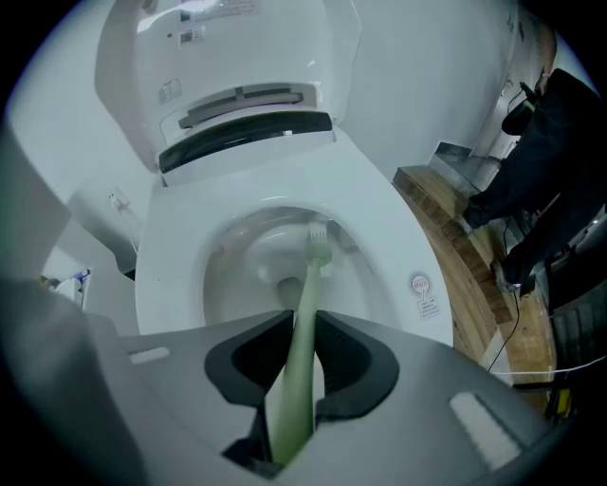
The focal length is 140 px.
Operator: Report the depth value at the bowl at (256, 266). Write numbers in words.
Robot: Three hundred forty-two millimetres
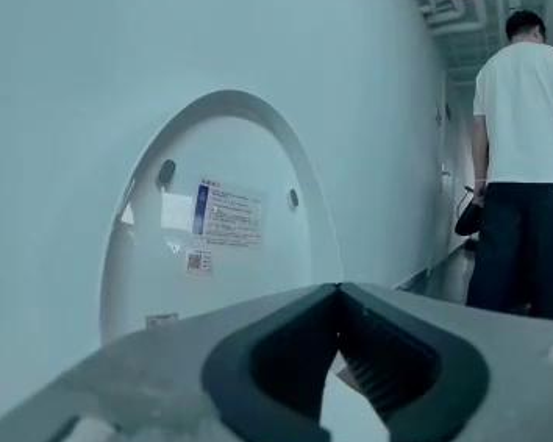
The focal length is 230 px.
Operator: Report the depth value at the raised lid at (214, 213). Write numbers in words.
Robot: Four hundred four millimetres
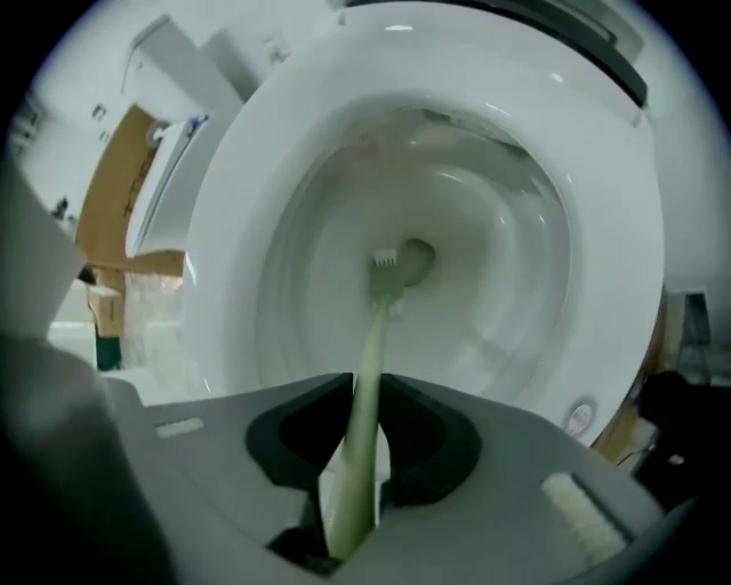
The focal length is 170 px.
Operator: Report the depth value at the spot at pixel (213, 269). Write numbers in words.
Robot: Ninety-eight millimetres
